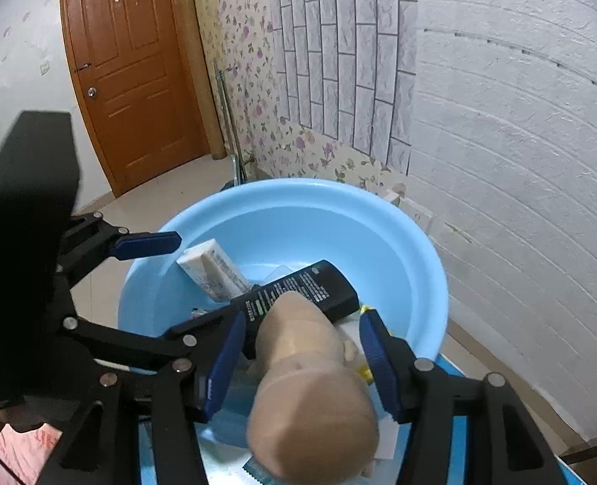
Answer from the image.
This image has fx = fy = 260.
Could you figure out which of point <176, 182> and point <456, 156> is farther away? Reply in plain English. The farther one is point <176, 182>.
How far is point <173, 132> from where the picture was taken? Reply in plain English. Estimated at 1.745 metres.
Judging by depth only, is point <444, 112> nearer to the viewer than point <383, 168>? Yes
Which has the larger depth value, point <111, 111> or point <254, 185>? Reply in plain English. It's point <111, 111>.
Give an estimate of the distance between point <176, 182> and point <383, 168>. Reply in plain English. Approximately 1.554 metres.
